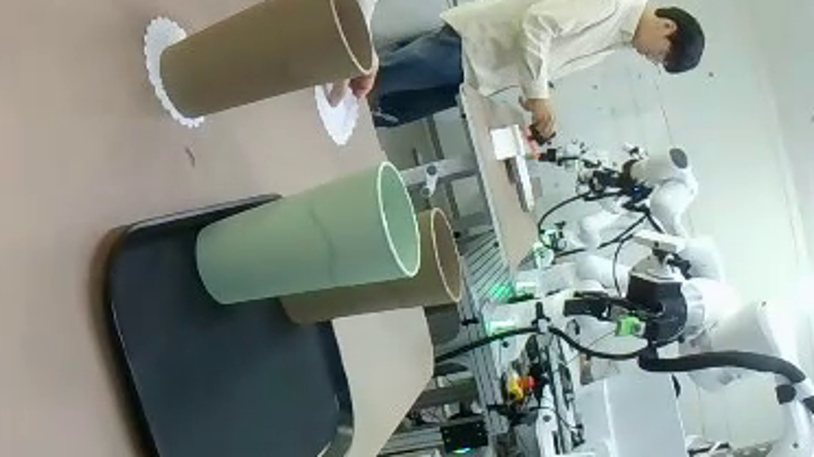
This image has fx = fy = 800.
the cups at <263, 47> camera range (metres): 0.571
